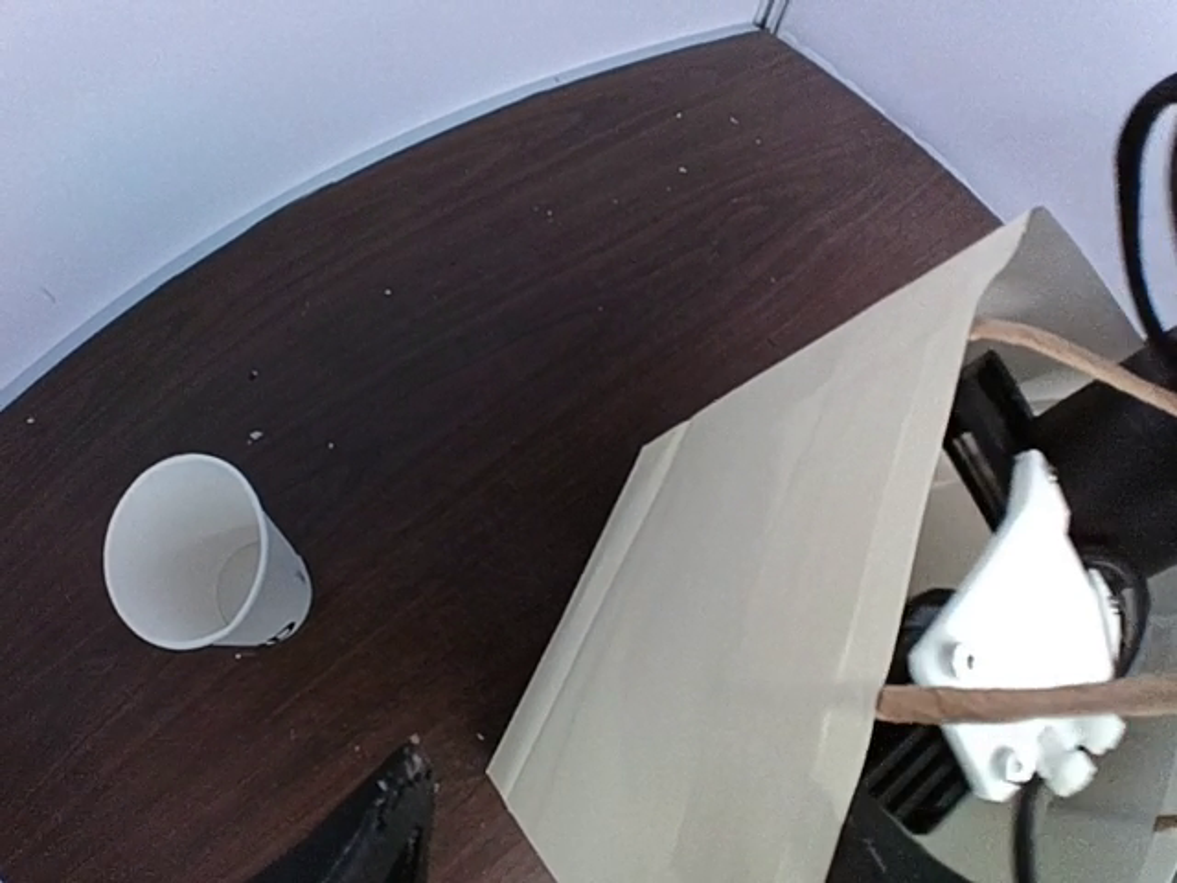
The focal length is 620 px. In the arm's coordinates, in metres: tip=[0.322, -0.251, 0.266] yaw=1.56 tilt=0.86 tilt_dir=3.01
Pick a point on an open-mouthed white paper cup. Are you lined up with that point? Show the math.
Open-mouthed white paper cup: at (194, 552)
Going straight down, the gripper lands at: (545, 739)
Offset right in the image ≈ -0.200 m
Offset up in the image ≈ 0.081 m
Image right, in the arm's axes = (cos(yaw), sin(yaw)) = (cos(1.56), sin(1.56)) = (0.011, 1.000)
Image up, in the arm's axes = (-sin(yaw), cos(yaw)) = (-1.000, 0.011)
Move = offset right × image right + offset up × image up = -0.200 × (0.011, 1.000) + 0.081 × (-1.000, 0.011) = (-0.083, -0.199) m
Goal = tip + move = (0.322, -0.251) + (-0.083, -0.199) = (0.239, -0.450) m
Length of the move = √((-0.083)² + (-0.199)²) = 0.216 m
Lined up (within 0.02 m)? 0.216 ≥ 0.02, so no
